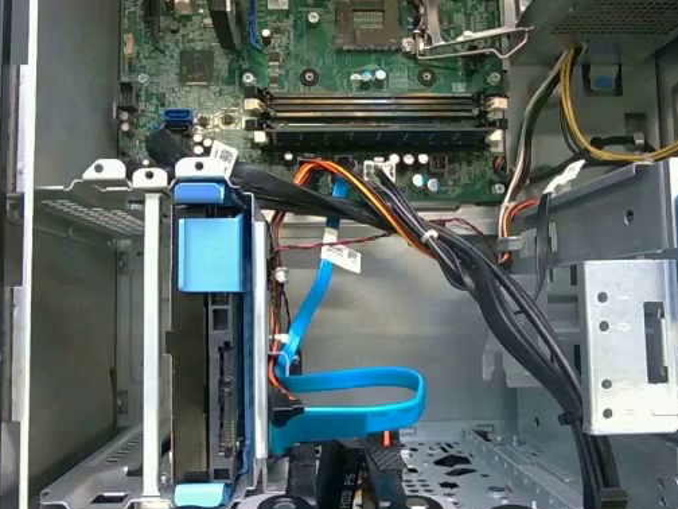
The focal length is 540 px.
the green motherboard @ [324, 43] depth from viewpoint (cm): 34.4
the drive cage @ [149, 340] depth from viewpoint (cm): 18.6
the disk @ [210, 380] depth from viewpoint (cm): 18.8
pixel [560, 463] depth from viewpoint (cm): 28.6
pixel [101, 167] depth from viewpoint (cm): 18.7
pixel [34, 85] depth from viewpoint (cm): 17.9
